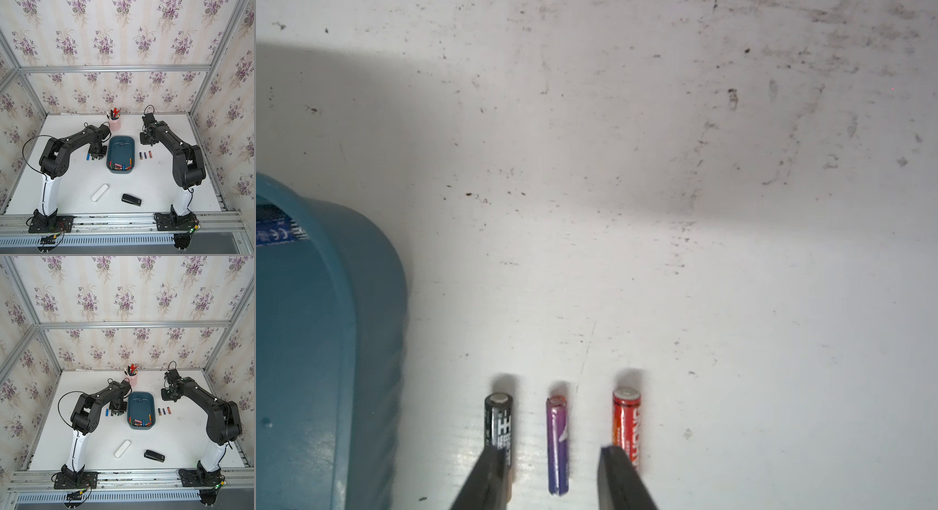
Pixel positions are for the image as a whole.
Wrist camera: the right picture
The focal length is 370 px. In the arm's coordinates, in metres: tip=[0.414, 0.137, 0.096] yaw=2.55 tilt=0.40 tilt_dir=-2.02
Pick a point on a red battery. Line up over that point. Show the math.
Red battery: at (625, 419)
Going straight down, the gripper lands at: (556, 352)
Gap right in the image ≈ 0.032 m
Gap up in the image ≈ -0.026 m
Image right, in the arm's axes = (cos(yaw), sin(yaw)) = (cos(2.55), sin(2.55)) = (-0.830, 0.558)
Image up, in the arm's axes = (-sin(yaw), cos(yaw)) = (-0.558, -0.830)
Move = gap right * image right + gap up * image up = 0.032 * (-0.830, 0.558) + (-0.026) * (-0.558, -0.830) = (-0.012, 0.039) m
Target = tip + move = (0.414, 0.137) + (-0.012, 0.039) = (0.402, 0.176) m
Distance to move = sqrt((-0.012)^2 + 0.039^2) = 0.041 m
Lined up to begin with (within 0.02 m)? 0.041 >= 0.02, so no
